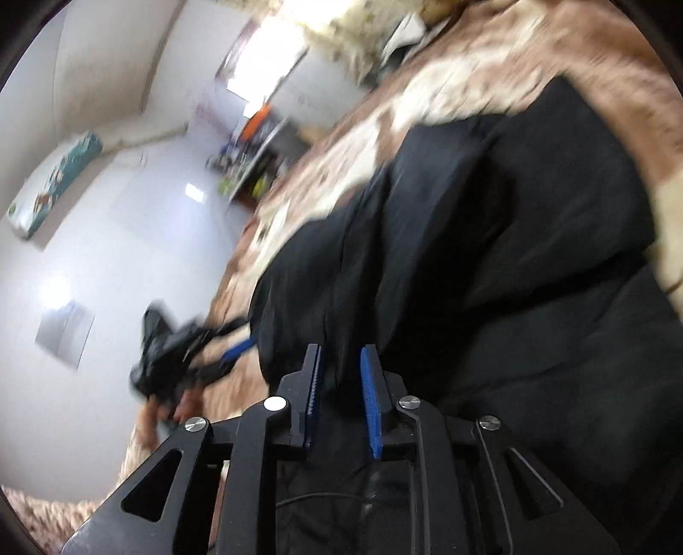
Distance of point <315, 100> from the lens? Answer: Its depth is about 154.6 cm.
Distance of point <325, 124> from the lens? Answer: Its depth is about 170.7 cm.
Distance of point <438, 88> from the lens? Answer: Its depth is about 41.3 cm.
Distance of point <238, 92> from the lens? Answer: Its depth is about 150.3 cm.
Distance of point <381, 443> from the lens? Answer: Its depth is about 6.2 cm.
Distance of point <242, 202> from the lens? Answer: Its depth is about 200.9 cm.
